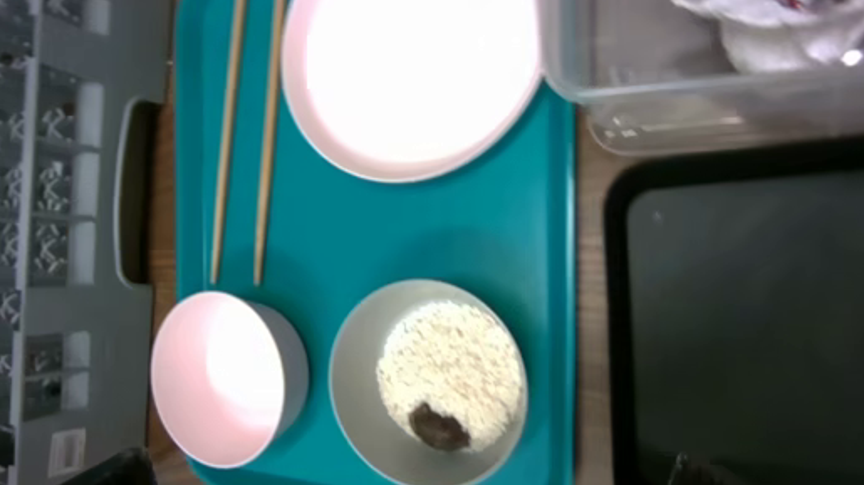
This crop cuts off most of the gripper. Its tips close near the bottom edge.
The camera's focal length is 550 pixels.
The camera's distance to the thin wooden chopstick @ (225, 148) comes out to 418 millimeters.
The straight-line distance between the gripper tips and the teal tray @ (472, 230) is 259 millimeters.
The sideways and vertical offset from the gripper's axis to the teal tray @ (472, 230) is 38 millimeters right and 42 millimeters down.
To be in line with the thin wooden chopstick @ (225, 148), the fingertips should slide 144 millimeters left.
